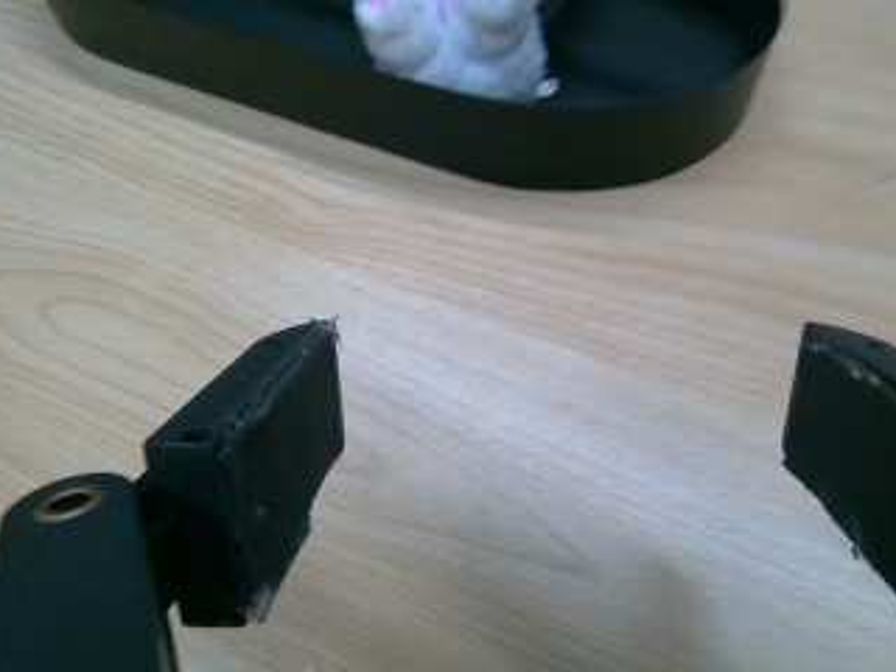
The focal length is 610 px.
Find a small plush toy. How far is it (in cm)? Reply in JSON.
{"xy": [463, 46], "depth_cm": 17.0}
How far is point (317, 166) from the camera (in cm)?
19.4
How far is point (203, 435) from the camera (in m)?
0.067
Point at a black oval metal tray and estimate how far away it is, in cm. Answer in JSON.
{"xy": [653, 60], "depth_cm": 23.1}
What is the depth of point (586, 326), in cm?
15.9
